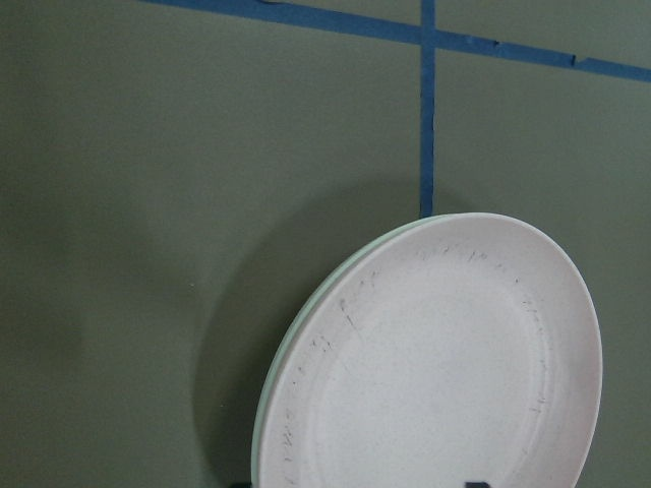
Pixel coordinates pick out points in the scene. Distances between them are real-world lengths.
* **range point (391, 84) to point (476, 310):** 5.3 inches
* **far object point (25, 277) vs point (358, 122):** point (358, 122)
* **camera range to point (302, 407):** 8.7 inches
